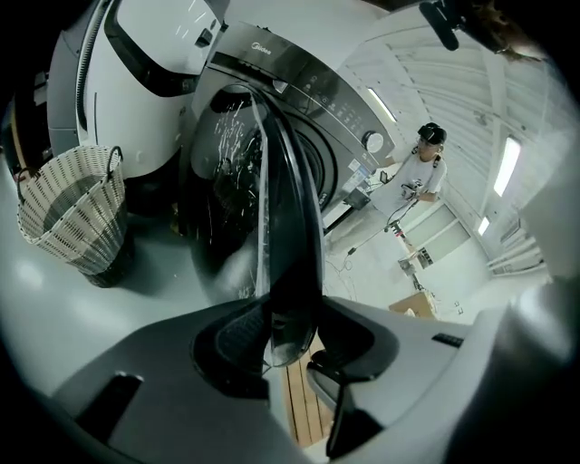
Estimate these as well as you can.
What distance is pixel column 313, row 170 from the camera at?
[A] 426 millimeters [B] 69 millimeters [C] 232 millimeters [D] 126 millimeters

A

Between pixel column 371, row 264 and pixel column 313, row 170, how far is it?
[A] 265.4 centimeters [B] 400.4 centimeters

A

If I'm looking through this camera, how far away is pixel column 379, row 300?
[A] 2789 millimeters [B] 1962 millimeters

B

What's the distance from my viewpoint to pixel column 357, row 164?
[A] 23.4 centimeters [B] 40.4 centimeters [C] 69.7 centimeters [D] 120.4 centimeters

B

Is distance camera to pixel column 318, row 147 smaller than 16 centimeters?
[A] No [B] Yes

A

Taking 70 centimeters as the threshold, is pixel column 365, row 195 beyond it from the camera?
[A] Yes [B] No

A

